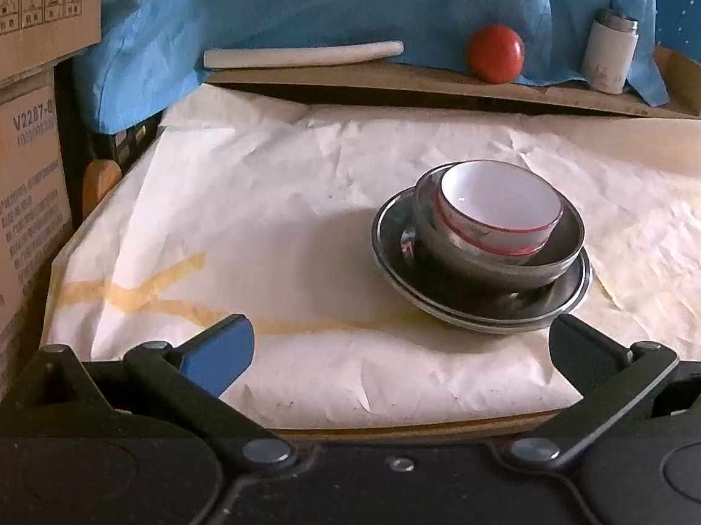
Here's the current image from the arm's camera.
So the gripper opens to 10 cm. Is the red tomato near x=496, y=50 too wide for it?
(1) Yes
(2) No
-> (2)
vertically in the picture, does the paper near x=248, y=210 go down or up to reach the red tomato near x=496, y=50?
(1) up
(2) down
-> (1)
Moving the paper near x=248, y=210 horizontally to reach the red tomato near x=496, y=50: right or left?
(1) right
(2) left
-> (1)
